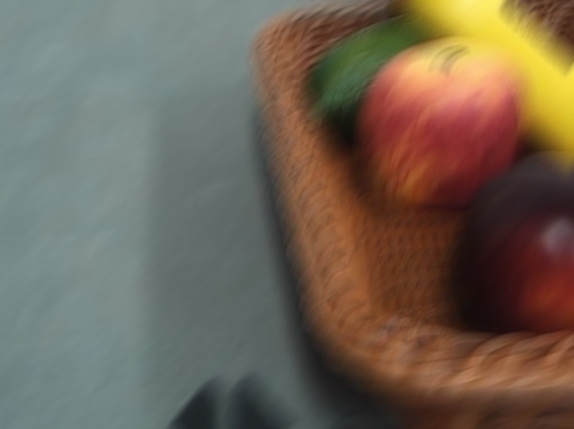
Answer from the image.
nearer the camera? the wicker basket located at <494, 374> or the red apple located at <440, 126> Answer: the wicker basket
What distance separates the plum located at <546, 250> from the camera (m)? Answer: around 0.265 meters
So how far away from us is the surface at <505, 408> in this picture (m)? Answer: around 0.237 meters
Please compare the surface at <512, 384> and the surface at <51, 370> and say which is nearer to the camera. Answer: the surface at <512, 384>
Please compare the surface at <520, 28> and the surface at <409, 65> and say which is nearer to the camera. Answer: the surface at <409, 65>
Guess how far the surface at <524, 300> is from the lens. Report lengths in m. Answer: around 0.270 meters
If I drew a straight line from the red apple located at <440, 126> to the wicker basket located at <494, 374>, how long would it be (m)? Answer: around 0.141 meters
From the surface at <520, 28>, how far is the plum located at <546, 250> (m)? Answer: around 0.168 meters
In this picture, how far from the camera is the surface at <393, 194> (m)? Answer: around 0.355 meters
